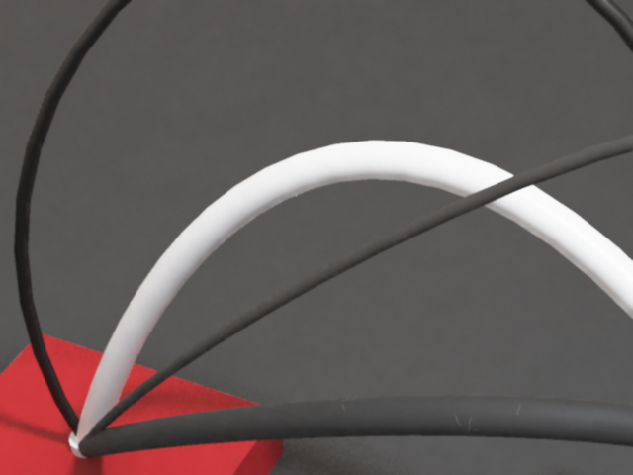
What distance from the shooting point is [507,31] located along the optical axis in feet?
2.780

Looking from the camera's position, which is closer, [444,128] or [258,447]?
[258,447]

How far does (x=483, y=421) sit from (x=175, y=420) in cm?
12.9

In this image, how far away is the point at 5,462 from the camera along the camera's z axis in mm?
562

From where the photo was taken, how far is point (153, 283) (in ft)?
1.571

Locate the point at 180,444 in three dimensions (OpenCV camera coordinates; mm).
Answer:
(-42, 64, 441)

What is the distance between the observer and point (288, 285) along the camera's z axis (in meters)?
0.679

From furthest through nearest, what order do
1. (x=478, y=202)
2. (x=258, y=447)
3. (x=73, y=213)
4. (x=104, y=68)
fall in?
(x=104, y=68) → (x=73, y=213) → (x=258, y=447) → (x=478, y=202)

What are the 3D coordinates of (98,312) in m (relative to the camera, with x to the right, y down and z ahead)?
(-0.103, 0.035, 0.673)

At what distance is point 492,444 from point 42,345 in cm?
19.2

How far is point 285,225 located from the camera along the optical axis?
0.715m

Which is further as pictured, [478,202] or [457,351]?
[457,351]

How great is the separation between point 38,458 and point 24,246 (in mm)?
115

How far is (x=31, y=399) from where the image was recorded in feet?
1.932

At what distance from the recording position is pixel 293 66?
83.2 cm

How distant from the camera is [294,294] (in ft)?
1.288

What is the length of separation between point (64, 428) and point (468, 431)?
0.270 m

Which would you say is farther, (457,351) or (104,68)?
(104,68)

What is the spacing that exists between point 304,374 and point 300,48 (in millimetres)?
277

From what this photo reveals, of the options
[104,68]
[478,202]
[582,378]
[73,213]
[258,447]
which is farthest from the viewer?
[104,68]

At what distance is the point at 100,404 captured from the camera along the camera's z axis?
531 mm

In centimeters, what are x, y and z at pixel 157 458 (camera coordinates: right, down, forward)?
(-6.2, 8.6, 55.8)

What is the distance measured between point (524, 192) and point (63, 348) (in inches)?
10.61
